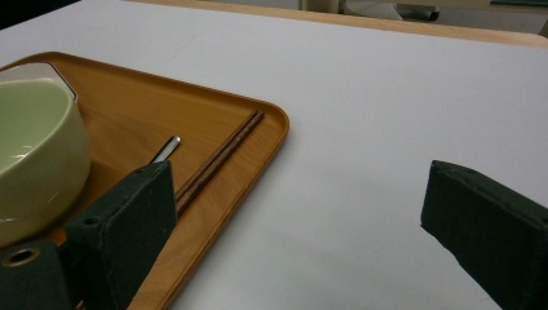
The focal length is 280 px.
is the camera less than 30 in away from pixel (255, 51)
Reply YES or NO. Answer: YES.
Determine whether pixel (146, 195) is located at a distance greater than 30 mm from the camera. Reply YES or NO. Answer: YES.
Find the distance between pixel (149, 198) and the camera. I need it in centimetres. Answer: ~7.5 cm.
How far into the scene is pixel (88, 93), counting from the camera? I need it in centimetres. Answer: ~30.3 cm.
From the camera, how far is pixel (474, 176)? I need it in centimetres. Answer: ~8.0 cm.
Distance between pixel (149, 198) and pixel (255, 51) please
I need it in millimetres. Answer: ~311 mm.
